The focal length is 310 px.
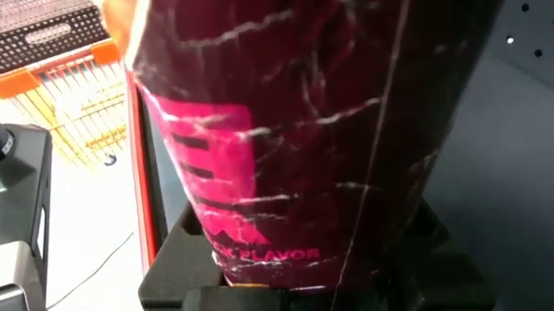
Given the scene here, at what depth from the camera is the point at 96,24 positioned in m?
0.579

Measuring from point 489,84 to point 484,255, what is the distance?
0.157 m

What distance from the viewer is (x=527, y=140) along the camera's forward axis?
0.213 metres

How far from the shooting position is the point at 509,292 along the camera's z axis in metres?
0.158

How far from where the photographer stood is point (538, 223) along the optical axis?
176 millimetres

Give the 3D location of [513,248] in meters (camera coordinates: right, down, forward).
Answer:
(0.130, 0.051, 0.170)

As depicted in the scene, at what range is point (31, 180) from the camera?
0.395m

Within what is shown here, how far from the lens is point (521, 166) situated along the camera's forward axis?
7.88 inches

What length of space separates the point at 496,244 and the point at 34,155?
51.6 cm

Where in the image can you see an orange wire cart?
(69,85)

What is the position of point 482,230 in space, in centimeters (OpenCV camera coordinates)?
(11.8, 4.3, 17.8)

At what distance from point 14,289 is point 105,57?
0.456 m

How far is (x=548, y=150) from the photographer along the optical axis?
0.204 metres

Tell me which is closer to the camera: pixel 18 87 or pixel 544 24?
pixel 544 24

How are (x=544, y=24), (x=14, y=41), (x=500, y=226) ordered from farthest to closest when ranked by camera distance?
(x=14, y=41) → (x=544, y=24) → (x=500, y=226)

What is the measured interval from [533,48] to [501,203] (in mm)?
140

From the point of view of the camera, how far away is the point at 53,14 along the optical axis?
0.544 meters
